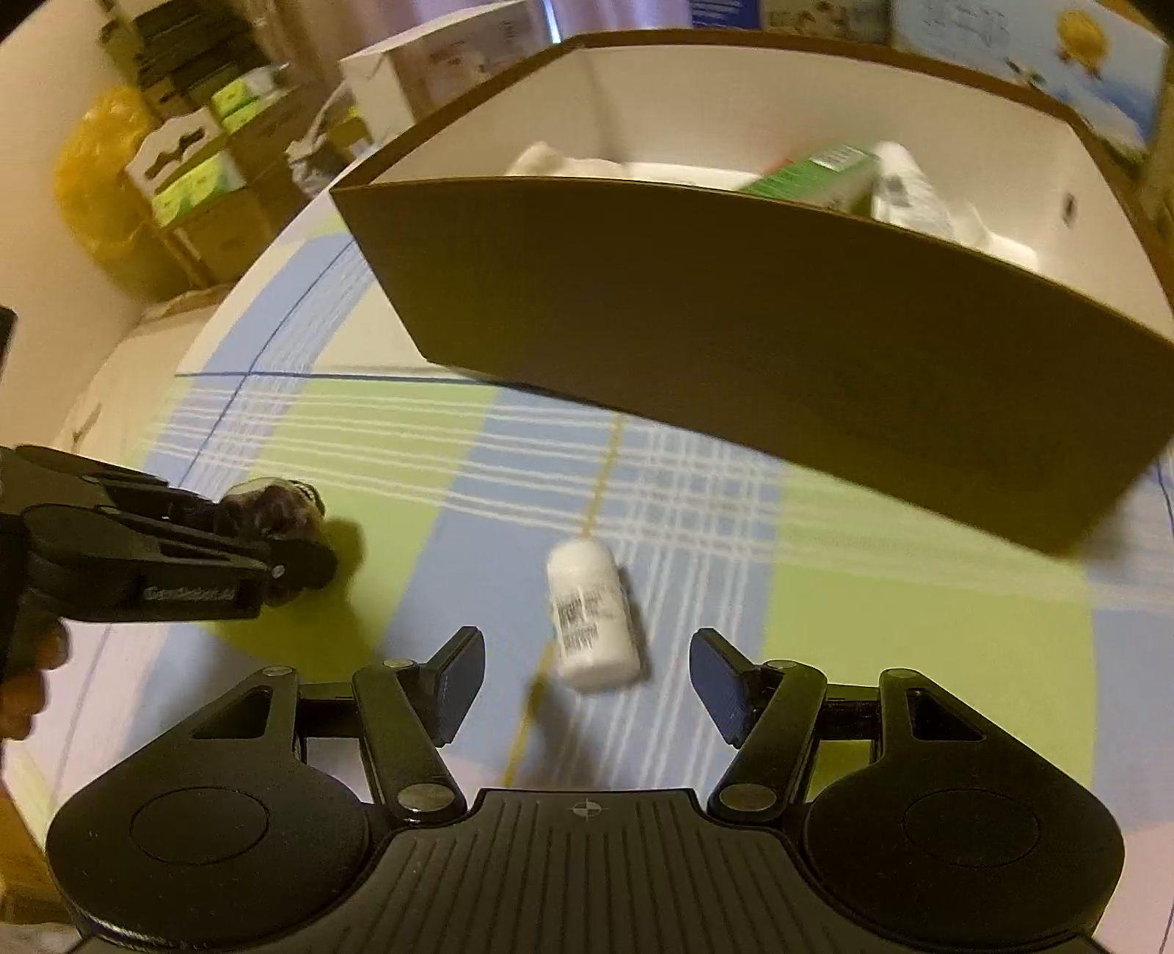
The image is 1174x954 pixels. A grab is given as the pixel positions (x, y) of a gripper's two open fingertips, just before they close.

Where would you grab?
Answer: [[533, 637], [660, 606]]

